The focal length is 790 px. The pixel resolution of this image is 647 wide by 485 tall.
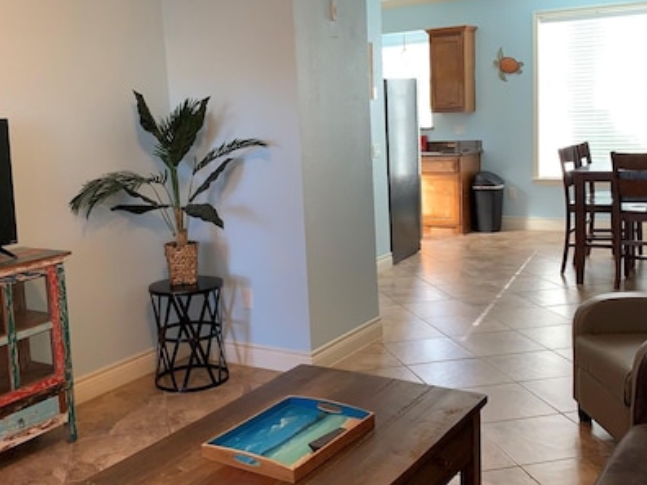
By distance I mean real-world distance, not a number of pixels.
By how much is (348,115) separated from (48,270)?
1.92 metres

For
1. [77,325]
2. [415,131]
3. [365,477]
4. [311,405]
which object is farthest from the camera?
[415,131]

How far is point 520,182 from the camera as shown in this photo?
27.7ft

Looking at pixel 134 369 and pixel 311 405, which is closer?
pixel 311 405

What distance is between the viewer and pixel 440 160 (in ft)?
27.0

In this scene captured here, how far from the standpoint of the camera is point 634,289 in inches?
222

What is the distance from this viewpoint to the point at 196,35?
4.17 m

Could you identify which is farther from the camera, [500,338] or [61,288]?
[500,338]

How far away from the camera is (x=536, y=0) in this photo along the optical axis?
7990 millimetres

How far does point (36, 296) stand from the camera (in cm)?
326

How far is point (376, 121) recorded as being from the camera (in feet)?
21.4

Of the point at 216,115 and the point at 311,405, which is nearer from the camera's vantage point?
the point at 311,405

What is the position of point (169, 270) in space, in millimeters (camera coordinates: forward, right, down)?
(4140, -812, 145)

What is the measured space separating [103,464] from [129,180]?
1.40 meters

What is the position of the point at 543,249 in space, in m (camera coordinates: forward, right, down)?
(7.35, 2.03, 0.06)

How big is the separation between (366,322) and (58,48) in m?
2.28

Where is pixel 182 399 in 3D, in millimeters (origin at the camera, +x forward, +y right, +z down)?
(3922, -700, 773)

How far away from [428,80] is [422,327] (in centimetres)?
444

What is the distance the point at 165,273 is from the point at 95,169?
786 mm

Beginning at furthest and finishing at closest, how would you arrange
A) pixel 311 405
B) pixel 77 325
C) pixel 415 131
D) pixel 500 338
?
pixel 415 131 → pixel 500 338 → pixel 77 325 → pixel 311 405

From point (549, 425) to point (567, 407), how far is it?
0.23 m

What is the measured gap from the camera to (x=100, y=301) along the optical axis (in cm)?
401

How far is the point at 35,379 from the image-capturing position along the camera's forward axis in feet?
10.6
